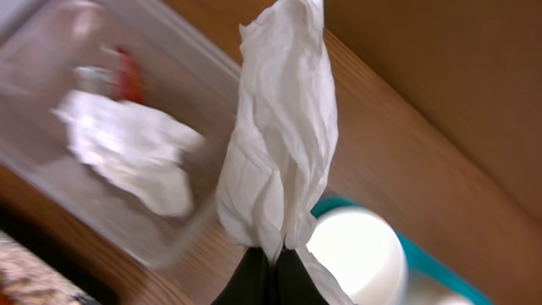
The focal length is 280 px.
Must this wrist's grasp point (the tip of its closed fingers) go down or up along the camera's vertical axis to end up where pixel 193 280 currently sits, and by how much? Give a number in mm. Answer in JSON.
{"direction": "down", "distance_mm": 114}

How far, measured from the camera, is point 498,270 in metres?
0.37

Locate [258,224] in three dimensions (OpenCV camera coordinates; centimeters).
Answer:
(-0.5, 2.6, 9.9)

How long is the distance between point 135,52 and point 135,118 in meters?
0.11

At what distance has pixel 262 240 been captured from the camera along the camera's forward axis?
9.6 centimetres

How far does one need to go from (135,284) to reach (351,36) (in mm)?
406

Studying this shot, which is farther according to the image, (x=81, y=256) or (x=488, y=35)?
(x=81, y=256)

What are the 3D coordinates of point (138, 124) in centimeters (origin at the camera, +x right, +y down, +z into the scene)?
(-13.7, -2.9, 28.1)

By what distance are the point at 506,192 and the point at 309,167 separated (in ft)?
1.40

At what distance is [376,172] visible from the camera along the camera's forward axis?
362 mm

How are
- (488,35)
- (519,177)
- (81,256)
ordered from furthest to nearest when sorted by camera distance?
(519,177), (81,256), (488,35)

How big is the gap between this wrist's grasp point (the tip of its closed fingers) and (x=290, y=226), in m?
0.01

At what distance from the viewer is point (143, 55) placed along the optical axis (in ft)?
1.10

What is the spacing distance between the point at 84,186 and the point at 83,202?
0.057 feet

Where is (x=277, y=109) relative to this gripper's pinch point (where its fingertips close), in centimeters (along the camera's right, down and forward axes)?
(0.3, -5.0, 1.0)

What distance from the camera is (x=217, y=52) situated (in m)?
0.35

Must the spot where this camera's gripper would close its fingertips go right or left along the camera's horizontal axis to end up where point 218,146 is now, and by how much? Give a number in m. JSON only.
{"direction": "left", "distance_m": 0.065}

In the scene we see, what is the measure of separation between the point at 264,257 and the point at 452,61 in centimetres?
32.5

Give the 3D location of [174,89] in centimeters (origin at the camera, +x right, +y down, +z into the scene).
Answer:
(-12.0, -7.8, 33.6)

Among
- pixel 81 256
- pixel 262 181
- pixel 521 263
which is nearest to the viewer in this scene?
pixel 262 181

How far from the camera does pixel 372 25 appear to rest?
1.109 feet

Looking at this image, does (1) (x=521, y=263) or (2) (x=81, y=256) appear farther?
(1) (x=521, y=263)

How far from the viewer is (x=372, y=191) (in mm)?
358

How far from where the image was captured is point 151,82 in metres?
0.33

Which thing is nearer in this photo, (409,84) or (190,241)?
(190,241)

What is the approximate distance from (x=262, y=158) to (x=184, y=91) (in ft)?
0.88

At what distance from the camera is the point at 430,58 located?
31.5 cm
